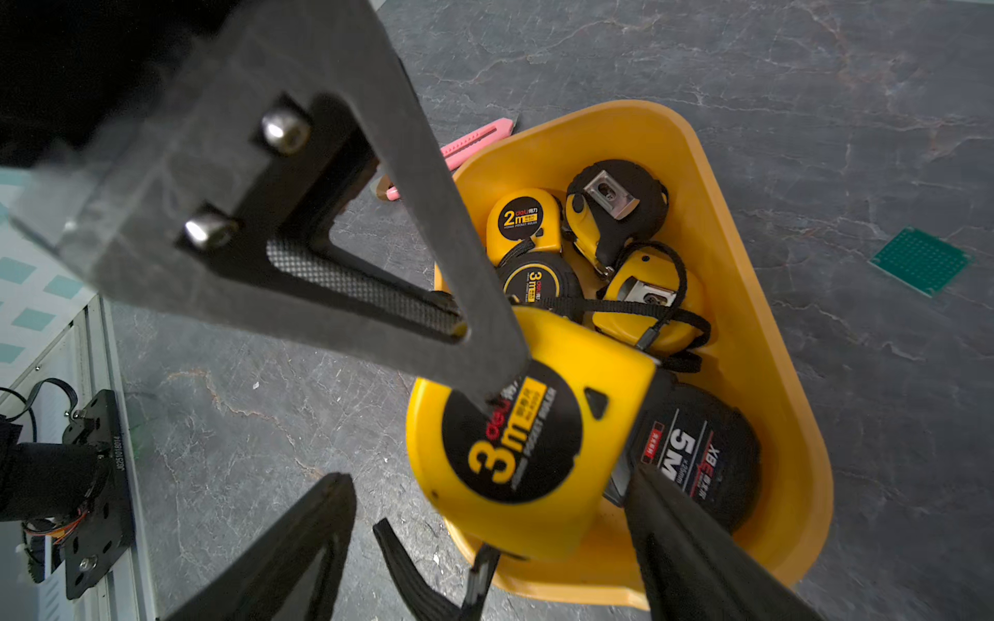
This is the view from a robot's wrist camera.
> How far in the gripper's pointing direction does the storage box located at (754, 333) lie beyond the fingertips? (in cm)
7.0
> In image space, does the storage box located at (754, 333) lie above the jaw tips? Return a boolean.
true
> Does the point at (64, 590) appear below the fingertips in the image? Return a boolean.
true
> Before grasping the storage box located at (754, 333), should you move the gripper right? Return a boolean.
true
